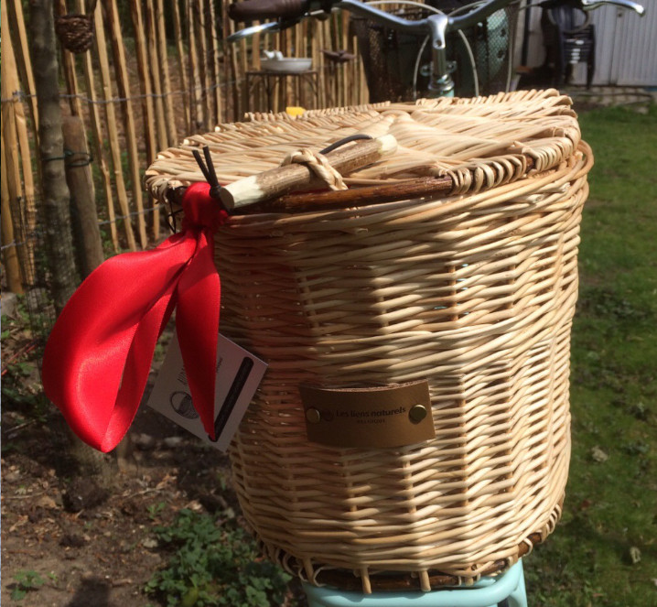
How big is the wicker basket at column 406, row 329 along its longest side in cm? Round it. approximately 31cm
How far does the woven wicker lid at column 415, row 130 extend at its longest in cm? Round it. approximately 29cm
